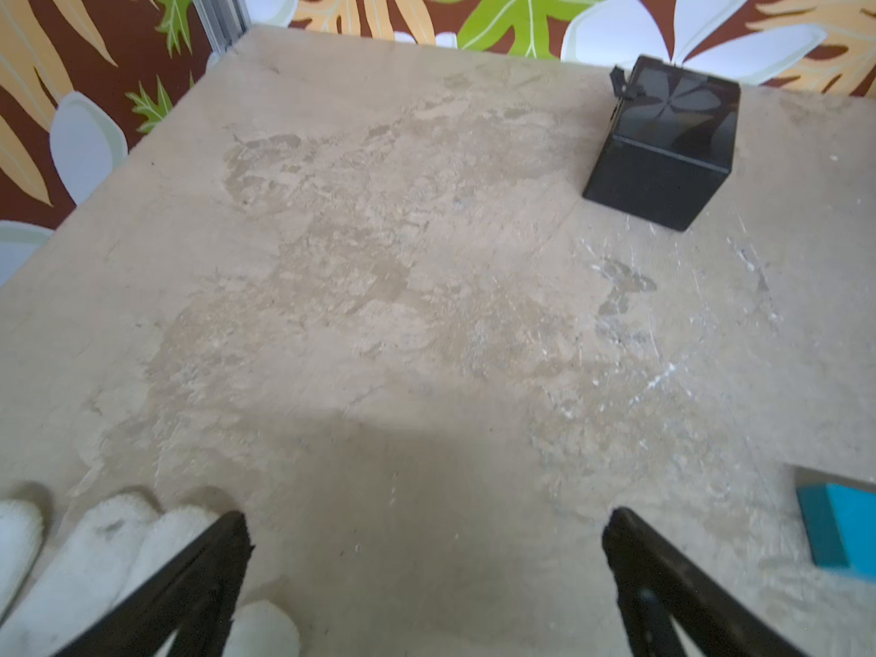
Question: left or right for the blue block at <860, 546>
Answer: Right

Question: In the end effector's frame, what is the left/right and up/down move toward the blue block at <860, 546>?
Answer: Right 16.2 cm, then down 4.6 cm

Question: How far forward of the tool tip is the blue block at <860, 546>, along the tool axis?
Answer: 2.6 cm

